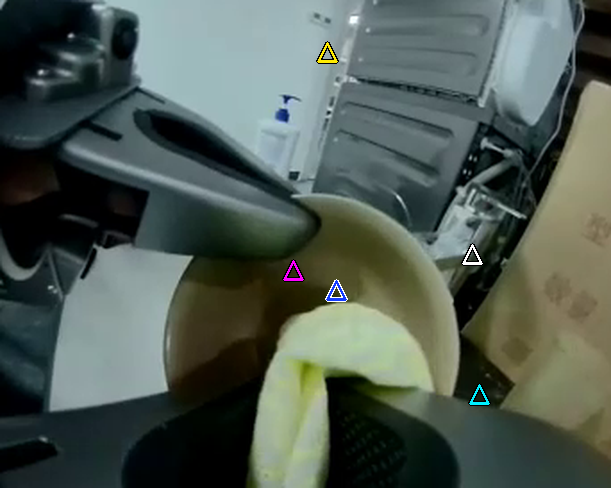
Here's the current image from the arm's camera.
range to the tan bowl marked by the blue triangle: 12.8 cm
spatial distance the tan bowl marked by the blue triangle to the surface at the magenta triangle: 2.3 cm
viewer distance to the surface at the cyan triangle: 23.3 cm
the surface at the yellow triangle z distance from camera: 203.6 cm
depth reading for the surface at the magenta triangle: 13.0 cm
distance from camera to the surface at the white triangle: 24.6 cm
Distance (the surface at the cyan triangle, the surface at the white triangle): 14.5 cm
